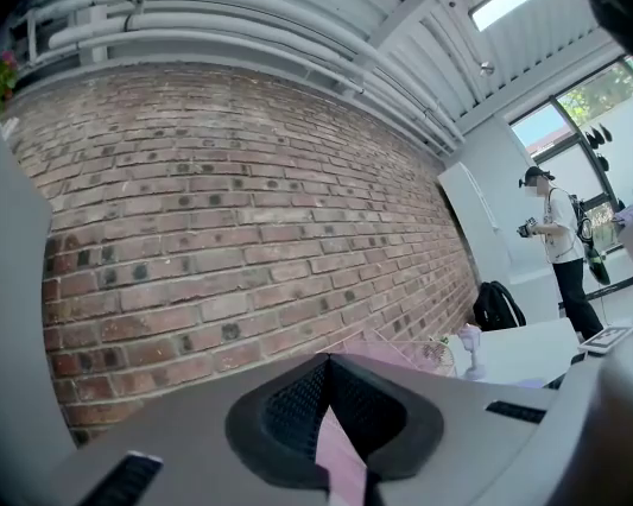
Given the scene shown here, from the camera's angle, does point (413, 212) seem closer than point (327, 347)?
No

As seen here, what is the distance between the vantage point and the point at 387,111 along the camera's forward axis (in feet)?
4.287

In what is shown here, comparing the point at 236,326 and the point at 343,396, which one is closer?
the point at 343,396

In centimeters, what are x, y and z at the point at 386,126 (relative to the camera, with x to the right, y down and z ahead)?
(62.4, -119.1, 141.3)

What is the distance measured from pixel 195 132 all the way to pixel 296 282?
0.617 m

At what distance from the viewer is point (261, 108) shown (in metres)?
0.695

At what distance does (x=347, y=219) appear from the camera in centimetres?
68.4

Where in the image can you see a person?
(561,258)

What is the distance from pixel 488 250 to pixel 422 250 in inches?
35.04

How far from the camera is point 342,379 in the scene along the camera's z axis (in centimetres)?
7.7

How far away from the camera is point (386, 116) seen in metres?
1.400

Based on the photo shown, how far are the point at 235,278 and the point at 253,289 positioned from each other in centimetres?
5.1

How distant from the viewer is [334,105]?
41.58 inches

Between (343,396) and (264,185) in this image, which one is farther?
(264,185)

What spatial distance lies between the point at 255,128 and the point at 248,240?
0.491 m

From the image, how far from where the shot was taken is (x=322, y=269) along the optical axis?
1.801 feet

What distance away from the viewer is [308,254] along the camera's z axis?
0.543 meters

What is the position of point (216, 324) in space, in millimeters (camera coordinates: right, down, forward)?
(-229, 159, 365)
